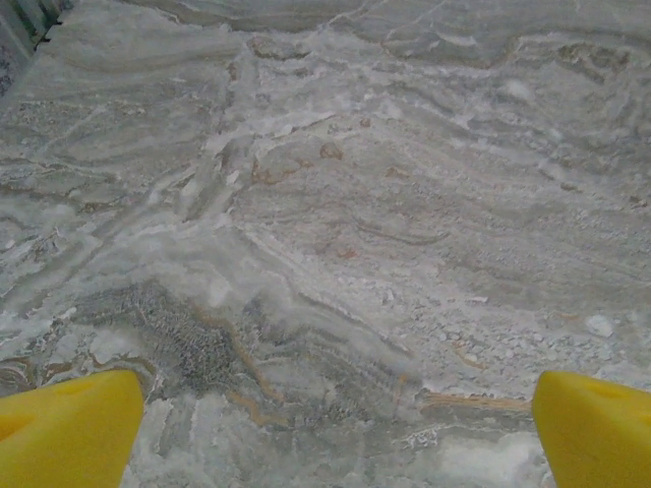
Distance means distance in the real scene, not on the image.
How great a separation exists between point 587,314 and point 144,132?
27.1cm

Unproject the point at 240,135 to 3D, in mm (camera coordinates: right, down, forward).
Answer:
(-53, -69, 254)

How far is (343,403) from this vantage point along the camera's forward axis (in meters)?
0.163

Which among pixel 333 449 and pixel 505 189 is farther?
pixel 505 189

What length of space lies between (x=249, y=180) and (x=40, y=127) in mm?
157

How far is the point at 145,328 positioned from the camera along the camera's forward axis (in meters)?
0.183

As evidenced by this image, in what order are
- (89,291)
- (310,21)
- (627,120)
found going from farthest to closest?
1. (310,21)
2. (627,120)
3. (89,291)

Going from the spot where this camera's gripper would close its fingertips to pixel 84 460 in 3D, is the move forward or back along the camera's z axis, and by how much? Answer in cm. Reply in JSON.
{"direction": "back", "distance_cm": 1.8}

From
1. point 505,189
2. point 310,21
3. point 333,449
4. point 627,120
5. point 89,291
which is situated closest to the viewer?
point 333,449

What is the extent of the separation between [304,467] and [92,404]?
98 mm

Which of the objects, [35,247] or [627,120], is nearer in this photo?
[35,247]

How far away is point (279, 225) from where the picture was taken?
214 mm

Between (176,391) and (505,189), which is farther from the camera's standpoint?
(505,189)

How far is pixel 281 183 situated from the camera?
0.230 m

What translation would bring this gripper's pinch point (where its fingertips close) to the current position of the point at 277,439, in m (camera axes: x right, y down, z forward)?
(-0.020, 0.042, 0.063)

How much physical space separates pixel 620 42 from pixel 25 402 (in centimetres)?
39.5

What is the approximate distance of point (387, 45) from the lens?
30.2 centimetres

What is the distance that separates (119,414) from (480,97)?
27.0 cm

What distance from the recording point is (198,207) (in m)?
0.222

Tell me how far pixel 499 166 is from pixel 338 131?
9.9 centimetres

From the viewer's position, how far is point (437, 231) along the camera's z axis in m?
0.209

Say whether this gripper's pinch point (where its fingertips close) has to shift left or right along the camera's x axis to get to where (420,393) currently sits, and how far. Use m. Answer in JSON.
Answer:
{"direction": "right", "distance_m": 0.038}

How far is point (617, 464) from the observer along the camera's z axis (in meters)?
0.067

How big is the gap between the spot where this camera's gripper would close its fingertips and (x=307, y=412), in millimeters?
77

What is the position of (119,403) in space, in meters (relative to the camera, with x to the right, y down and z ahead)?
(-0.045, 0.035, 0.086)

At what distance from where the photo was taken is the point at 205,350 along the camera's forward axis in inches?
6.97

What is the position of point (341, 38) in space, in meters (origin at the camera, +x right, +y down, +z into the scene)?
(0.014, -0.161, 0.310)
